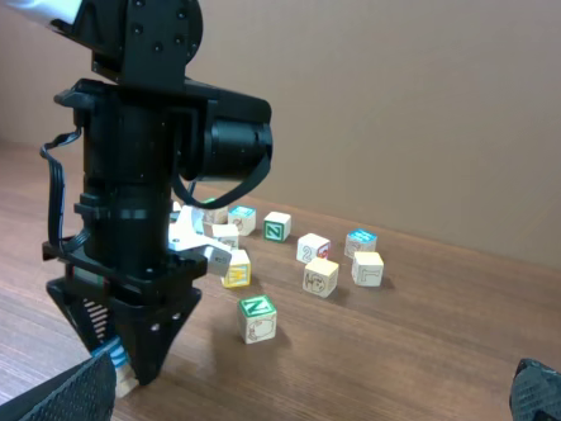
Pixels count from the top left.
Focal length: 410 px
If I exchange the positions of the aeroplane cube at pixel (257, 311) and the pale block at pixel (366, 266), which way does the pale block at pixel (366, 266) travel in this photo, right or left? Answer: left
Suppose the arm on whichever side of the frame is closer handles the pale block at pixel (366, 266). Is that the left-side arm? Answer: no
